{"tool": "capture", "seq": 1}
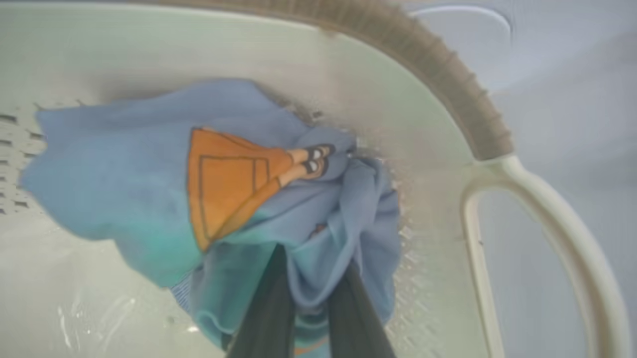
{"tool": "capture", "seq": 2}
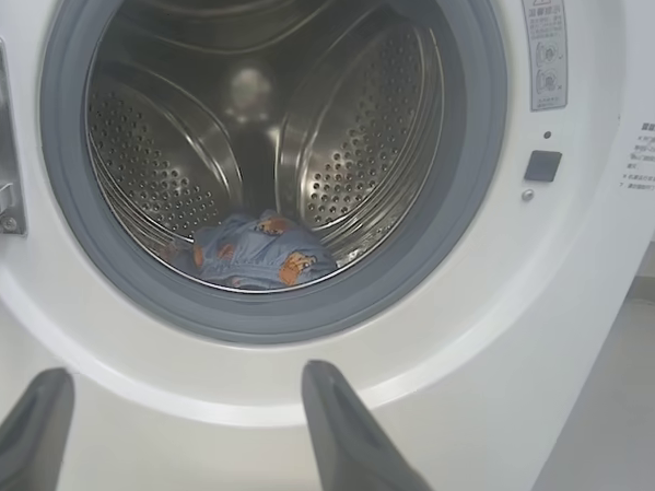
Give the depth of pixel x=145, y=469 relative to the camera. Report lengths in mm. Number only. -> 468
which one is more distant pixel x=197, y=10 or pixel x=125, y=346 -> pixel x=197, y=10
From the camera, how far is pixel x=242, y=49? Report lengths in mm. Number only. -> 707
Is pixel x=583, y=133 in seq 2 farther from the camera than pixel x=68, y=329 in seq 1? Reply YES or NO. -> YES
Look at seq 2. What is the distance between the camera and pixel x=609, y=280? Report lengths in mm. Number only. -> 472
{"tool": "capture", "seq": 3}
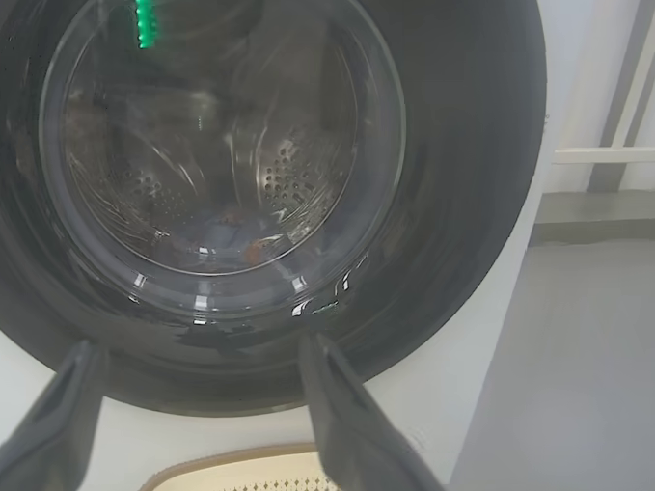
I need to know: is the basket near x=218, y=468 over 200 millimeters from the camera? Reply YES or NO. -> YES
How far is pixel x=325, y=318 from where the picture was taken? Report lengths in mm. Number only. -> 449
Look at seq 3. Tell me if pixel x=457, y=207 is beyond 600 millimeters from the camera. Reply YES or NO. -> NO
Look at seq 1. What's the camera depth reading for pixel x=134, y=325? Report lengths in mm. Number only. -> 161
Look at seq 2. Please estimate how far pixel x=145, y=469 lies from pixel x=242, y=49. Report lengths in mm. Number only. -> 521
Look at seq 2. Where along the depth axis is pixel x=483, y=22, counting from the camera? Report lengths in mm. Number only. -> 400
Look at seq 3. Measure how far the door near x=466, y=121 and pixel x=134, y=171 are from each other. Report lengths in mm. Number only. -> 273
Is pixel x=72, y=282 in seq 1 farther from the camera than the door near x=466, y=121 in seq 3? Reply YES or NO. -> NO
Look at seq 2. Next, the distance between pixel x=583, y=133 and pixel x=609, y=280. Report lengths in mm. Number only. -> 118
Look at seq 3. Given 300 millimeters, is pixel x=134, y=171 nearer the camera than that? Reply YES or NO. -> NO
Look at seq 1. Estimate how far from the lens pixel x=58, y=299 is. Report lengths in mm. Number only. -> 150
